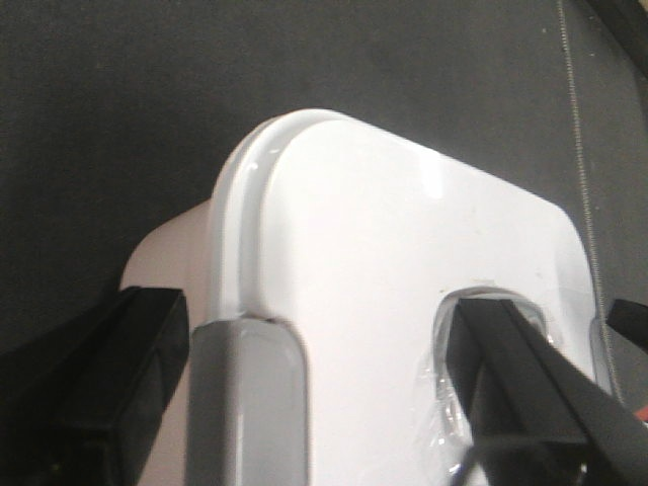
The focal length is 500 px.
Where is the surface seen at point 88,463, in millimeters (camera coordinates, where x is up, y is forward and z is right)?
(-34, 70, -31)

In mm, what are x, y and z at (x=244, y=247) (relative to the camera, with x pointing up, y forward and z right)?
(-9, 165, -22)

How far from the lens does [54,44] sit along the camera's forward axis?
29.0cm

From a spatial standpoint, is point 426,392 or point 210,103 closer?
point 426,392

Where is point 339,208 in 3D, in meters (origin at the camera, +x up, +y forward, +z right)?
(0.005, 0.193, 0.011)

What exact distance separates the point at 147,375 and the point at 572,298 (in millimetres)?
321

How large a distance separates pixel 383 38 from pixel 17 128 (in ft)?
1.317

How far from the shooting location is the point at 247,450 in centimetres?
14.3

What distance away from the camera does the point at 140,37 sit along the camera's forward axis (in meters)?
0.333

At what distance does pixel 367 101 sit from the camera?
0.502 meters

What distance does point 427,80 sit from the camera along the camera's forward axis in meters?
0.596

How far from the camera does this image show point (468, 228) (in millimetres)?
259

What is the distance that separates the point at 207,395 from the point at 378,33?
0.485 metres

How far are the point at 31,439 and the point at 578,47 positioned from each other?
1.227 m

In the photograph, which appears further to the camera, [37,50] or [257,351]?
[37,50]

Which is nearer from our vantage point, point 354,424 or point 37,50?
point 354,424

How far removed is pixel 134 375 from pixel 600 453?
70mm

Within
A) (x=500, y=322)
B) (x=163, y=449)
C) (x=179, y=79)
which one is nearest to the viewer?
(x=500, y=322)

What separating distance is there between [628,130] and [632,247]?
0.327 m

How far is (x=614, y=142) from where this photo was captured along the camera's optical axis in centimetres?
111.3

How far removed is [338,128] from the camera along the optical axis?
20.2cm

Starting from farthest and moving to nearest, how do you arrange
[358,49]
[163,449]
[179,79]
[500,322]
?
1. [358,49]
2. [179,79]
3. [163,449]
4. [500,322]

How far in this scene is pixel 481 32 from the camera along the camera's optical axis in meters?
0.643
